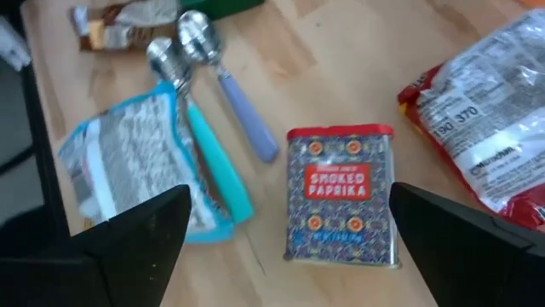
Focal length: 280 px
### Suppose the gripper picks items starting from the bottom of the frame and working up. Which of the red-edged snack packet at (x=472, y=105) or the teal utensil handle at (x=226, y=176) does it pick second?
The red-edged snack packet

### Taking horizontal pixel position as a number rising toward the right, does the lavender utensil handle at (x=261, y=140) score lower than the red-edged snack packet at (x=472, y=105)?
Yes

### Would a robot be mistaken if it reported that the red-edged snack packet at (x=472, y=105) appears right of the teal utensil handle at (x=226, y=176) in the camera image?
No

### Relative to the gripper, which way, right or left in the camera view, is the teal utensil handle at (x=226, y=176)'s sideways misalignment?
Left

